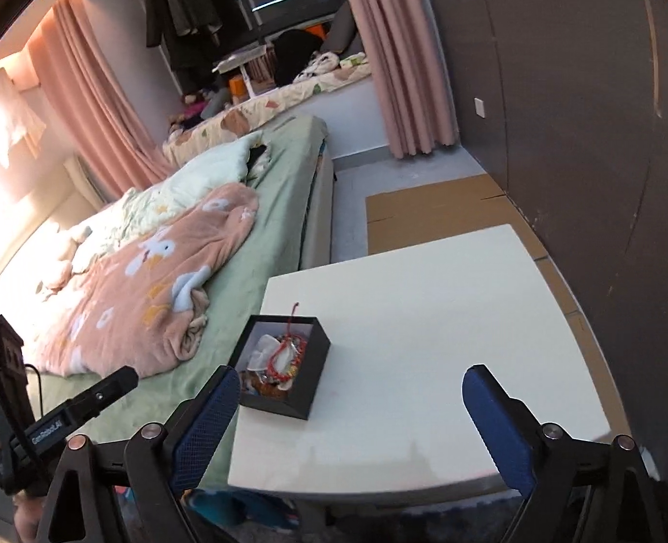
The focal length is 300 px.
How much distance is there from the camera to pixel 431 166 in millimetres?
1587

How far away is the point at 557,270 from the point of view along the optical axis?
32.03 inches

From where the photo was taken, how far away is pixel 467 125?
142.0 cm

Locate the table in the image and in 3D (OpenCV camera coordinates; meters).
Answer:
(442,342), at (0.133, 0.086, 0.342)

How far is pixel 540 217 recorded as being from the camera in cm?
89.1

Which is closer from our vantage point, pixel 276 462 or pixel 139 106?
pixel 276 462

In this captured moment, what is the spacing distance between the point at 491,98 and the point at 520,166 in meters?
0.334

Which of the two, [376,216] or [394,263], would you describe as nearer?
[394,263]

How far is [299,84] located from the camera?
1530 millimetres

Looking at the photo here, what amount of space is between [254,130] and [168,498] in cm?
197.5

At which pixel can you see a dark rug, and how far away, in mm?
(418,535), 448 mm

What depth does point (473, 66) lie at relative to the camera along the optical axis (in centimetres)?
101.9

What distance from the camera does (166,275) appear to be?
57.2 centimetres

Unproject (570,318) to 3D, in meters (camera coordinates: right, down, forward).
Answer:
(0.703, 0.132, 0.679)

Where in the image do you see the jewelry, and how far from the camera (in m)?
(280, 363), 0.358 m

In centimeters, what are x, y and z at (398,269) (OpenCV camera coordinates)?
(10.0, -0.4, 45.9)

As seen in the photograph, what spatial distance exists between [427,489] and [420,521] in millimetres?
428

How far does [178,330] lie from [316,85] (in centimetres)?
159.5

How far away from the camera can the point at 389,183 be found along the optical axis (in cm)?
157.7
